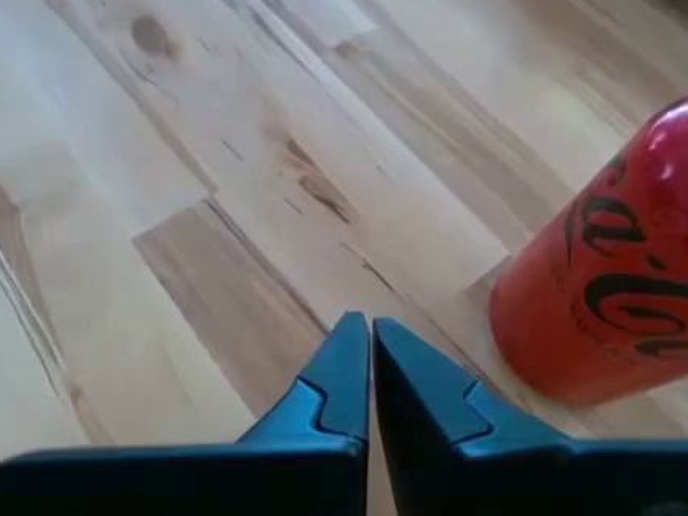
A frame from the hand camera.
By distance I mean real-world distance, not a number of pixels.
The distance from the point at <104, 433> to the point at <585, 134> is 264 millimetres.
The distance from the camera to the point at <42, 123> is 233 millimetres.
Looking through the camera, the point at <104, 433> is about 181 millimetres away.
